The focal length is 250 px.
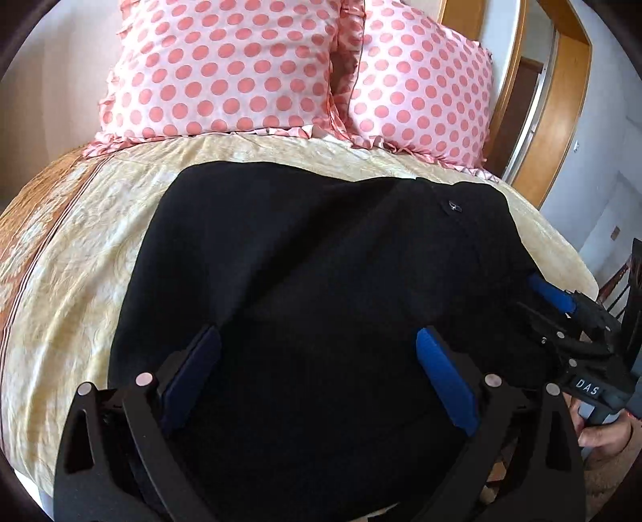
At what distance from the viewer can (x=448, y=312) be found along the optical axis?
13.6cm

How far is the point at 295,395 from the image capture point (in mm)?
96

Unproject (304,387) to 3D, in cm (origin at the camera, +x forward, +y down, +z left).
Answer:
(9.9, 5.5, 0.7)

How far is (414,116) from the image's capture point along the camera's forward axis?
401 millimetres

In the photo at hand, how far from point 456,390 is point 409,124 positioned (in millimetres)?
486

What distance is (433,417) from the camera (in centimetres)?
9.2

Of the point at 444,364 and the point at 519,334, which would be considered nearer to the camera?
the point at 444,364

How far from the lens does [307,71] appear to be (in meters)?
0.339

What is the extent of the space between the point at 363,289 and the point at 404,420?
75mm

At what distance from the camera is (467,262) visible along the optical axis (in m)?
0.158

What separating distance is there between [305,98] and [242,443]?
457 millimetres

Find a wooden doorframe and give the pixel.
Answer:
[562,100]

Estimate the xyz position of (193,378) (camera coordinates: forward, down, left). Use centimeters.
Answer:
(7.7, 4.4, 4.8)

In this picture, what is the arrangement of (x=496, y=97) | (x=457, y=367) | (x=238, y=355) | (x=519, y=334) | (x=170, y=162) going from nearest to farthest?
1. (x=457, y=367)
2. (x=238, y=355)
3. (x=519, y=334)
4. (x=170, y=162)
5. (x=496, y=97)

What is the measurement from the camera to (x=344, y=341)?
0.118 metres

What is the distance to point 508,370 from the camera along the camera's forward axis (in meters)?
0.110

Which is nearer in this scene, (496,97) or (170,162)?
(170,162)

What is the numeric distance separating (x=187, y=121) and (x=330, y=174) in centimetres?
26.3
